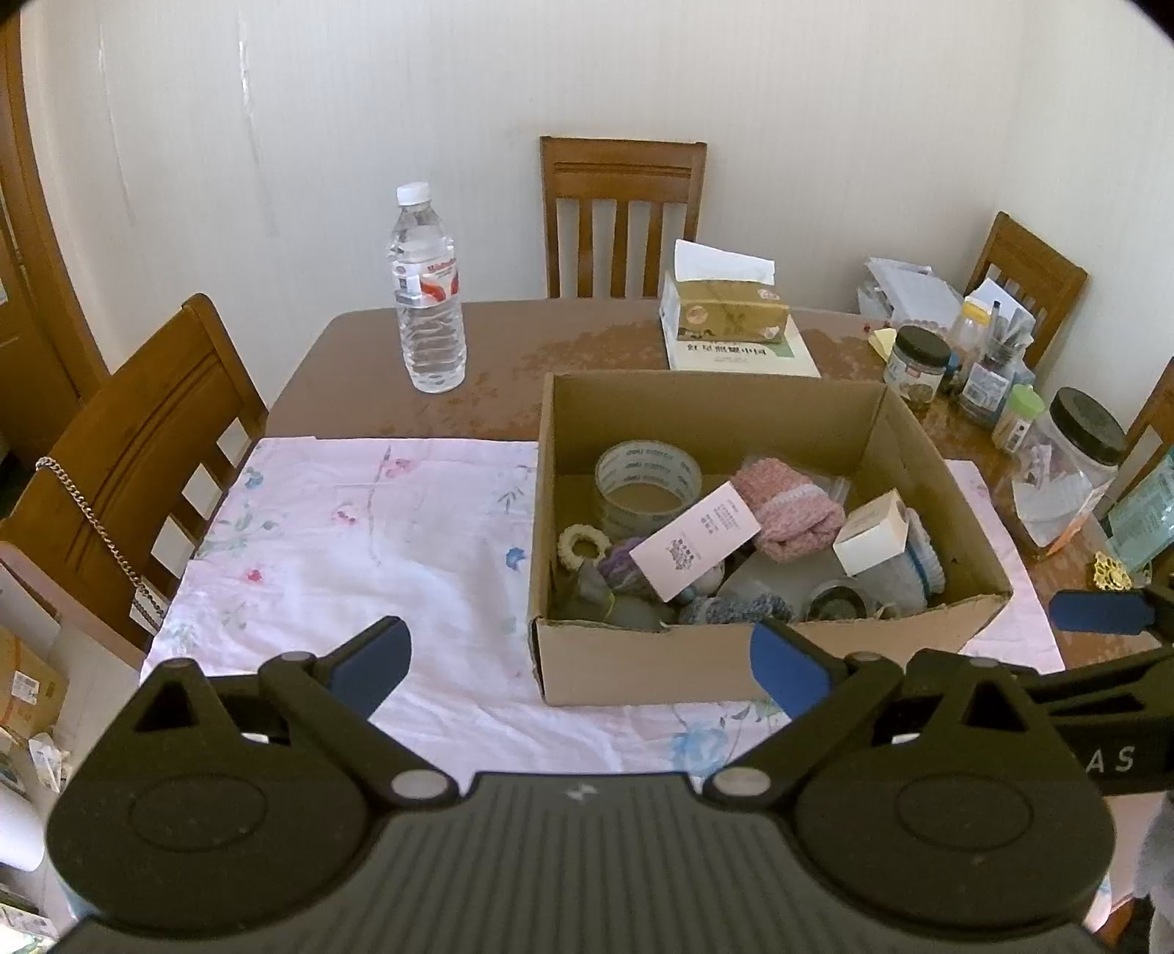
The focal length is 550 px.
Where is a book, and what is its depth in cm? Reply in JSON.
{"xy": [744, 357], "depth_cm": 57.7}
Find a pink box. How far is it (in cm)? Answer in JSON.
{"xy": [698, 540], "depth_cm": 32.9}
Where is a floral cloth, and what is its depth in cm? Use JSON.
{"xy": [367, 544], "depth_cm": 41.0}
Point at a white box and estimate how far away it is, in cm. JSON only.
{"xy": [874, 533], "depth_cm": 29.0}
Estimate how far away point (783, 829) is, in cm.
5.1
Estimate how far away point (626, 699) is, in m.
0.319
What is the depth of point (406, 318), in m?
0.504
